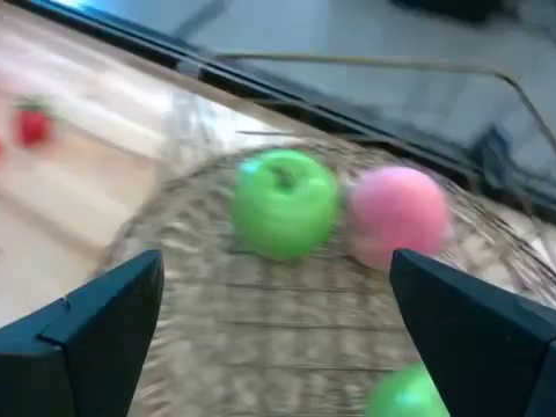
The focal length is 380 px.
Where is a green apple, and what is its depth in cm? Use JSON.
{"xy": [285, 200], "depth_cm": 25.0}
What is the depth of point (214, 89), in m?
0.43
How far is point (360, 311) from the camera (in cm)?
28.2
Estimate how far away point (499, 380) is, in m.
0.07
